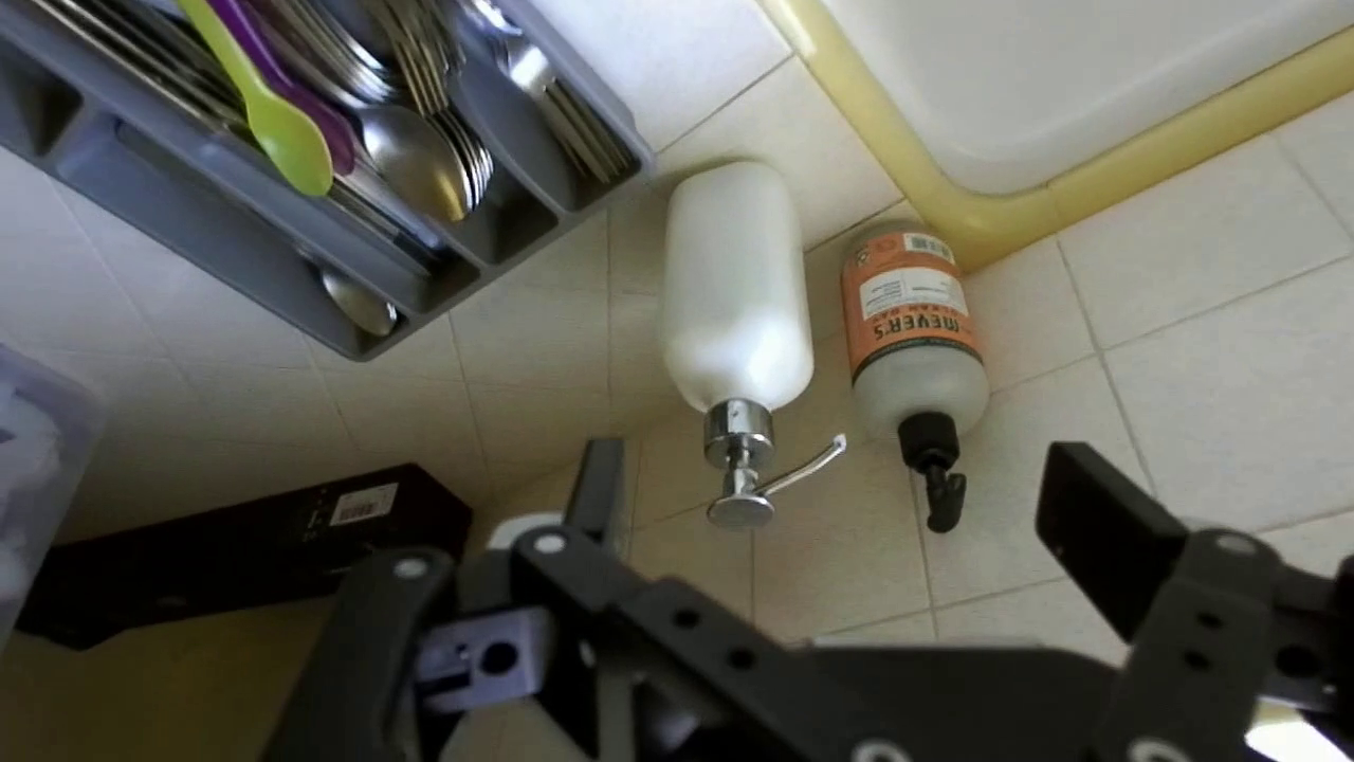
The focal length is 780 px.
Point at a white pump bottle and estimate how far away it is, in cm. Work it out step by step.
Position in the image: (734, 282)
Edge pixels: (664, 361), (810, 330)
Span in pixels = sqrt((810 - 664)^2 + (361 - 330)^2) = 149 px
Physical span ≈ 6.9 cm
Depth = focal length * physical span / span in pixels = 780 * 6.9 / 149 = 36.1 cm
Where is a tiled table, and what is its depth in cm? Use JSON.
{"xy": [1247, 318], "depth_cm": 35.0}
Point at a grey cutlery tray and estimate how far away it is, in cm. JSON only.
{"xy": [179, 205], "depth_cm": 43.3}
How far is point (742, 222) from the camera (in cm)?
38.0
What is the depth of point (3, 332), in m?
0.56
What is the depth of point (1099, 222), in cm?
42.9
